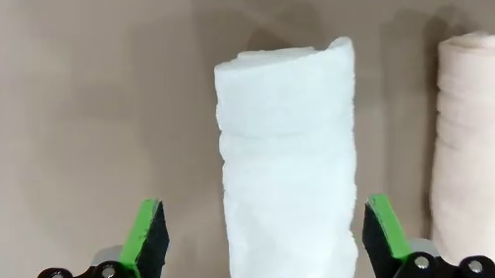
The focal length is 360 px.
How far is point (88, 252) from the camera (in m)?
0.23
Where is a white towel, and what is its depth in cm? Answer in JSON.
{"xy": [285, 108], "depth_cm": 17.3}
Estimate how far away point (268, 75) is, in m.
0.17
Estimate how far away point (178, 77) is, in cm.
22.6
